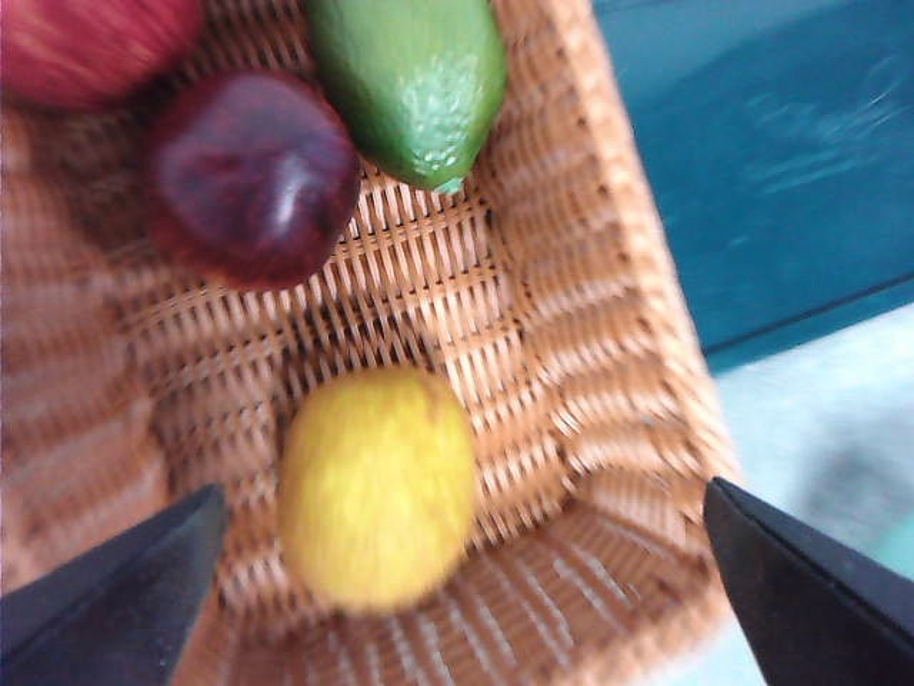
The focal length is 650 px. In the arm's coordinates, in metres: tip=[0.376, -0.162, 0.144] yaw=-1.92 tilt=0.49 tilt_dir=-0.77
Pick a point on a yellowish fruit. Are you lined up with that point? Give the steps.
Yellowish fruit: pixel (376, 486)
Spot straight below the gripper: (426, 468)
Error right in the picture ~ -0.014 m
Error up in the picture ~ -0.004 m
Picture right, in the arm's axes = (cos(yaw), sin(yaw)) = (cos(-1.92), sin(-1.92)) = (-0.342, -0.940)
Picture up, in the arm's axes = (-sin(yaw), cos(yaw)) = (0.940, -0.342)
Move = error right * picture right + error up * picture up = -0.014 * (-0.342, -0.940) + (-0.004) * (0.940, -0.342) = (0.001, 0.015) m
Target = tip + move = (0.376, -0.162) + (0.001, 0.015) = (0.377, -0.147) m
Length of the move = sqrt(0.001**2 + 0.015**2) = 0.015 m
Lined up (within 0.02 m)? 0.015 < 0.02, so yes
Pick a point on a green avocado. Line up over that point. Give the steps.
Green avocado: pixel (412, 79)
Spot straight below the gripper: (426, 468)
Error right in the picture ~ -0.005 m
Error up in the picture ~ 0.109 m
Picture right, in the arm's axes = (cos(yaw), sin(yaw)) = (cos(-1.92), sin(-1.92)) = (-0.342, -0.940)
Picture up, in the arm's axes = (-sin(yaw), cos(yaw)) = (0.940, -0.342)
Move = error right * picture right + error up * picture up = -0.005 * (-0.342, -0.940) + 0.109 * (0.940, -0.342) = (0.104, -0.033) m
Target = tip + move = (0.376, -0.162) + (0.104, -0.033) = (0.480, -0.195) m
Length of the move = sqrt(0.104**2 + (-0.033)**2) = 0.109 m
Lined up before moving (within 0.02 m)? 0.109 >= 0.02, so no
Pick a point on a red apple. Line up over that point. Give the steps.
Red apple: pixel (86, 43)
Spot straight below the gripper: (426, 468)
Error right in the picture ~ -0.086 m
Error up in the picture ~ 0.108 m
Picture right, in the arm's axes = (cos(yaw), sin(yaw)) = (cos(-1.92), sin(-1.92)) = (-0.342, -0.940)
Picture up, in the arm's axes = (-sin(yaw), cos(yaw)) = (0.940, -0.342)
Move = error right * picture right + error up * picture up = -0.086 * (-0.342, -0.940) + 0.108 * (0.940, -0.342) = (0.131, 0.044) m
Target = tip + move = (0.376, -0.162) + (0.131, 0.044) = (0.507, -0.118) m
Length of the move = sqrt(0.131**2 + 0.044**2) = 0.138 m
Lined up before moving (within 0.02 m)? 0.138 >= 0.02, so no
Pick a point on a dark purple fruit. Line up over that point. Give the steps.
Dark purple fruit: pixel (254, 175)
Spot straight below the gripper: (426, 468)
Error right in the picture ~ -0.046 m
Error up in the picture ~ 0.076 m
Picture right, in the arm's axes = (cos(yaw), sin(yaw)) = (cos(-1.92), sin(-1.92)) = (-0.342, -0.940)
Picture up, in the arm's axes = (-sin(yaw), cos(yaw)) = (0.940, -0.342)
Move = error right * picture right + error up * picture up = -0.046 * (-0.342, -0.940) + 0.076 * (0.940, -0.342) = (0.087, 0.017) m
Target = tip + move = (0.376, -0.162) + (0.087, 0.017) = (0.463, -0.145) m
Length of the move = sqrt(0.087**2 + 0.017**2) = 0.089 m
Lined up before moving (within 0.02 m)? 0.089 >= 0.02, so no
